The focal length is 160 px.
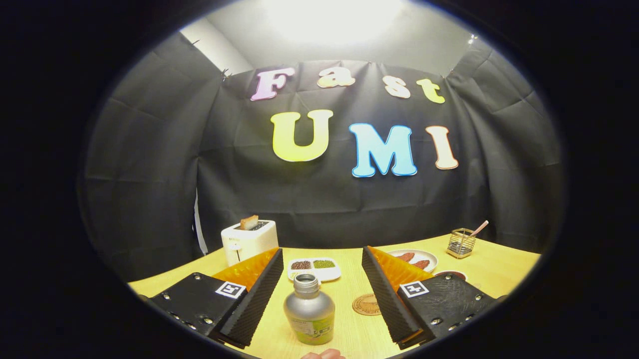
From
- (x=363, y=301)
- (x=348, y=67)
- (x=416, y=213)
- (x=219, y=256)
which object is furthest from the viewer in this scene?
(x=348, y=67)

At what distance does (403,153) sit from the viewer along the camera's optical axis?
0.729 metres

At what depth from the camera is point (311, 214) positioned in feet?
2.348

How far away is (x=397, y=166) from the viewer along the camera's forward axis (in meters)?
0.723

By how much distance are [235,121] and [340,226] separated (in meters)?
0.850

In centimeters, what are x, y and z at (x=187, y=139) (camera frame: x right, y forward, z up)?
(-75.9, 63.9, 29.8)

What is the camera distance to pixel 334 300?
0.837ft

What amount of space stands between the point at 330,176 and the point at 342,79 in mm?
701

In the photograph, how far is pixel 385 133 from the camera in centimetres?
74.1

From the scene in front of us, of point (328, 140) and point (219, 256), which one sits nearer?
point (219, 256)

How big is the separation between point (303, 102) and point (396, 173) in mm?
642

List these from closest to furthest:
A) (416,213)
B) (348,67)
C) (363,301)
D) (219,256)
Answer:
(363,301) < (219,256) < (416,213) < (348,67)

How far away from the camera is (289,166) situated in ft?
2.410

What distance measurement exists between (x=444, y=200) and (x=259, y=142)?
101.7 cm

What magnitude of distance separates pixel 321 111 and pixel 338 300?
2.840ft

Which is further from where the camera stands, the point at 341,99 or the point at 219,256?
the point at 341,99

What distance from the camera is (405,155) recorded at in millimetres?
728

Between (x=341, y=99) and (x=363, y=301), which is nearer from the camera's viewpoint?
(x=363, y=301)

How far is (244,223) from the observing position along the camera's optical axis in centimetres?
42.6

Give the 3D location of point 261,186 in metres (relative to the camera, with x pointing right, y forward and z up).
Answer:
(-0.292, 0.733, -0.004)

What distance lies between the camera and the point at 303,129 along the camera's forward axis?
753 mm

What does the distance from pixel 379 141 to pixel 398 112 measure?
0.259m

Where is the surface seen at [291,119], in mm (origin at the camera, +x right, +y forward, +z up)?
(-165, 755, 383)
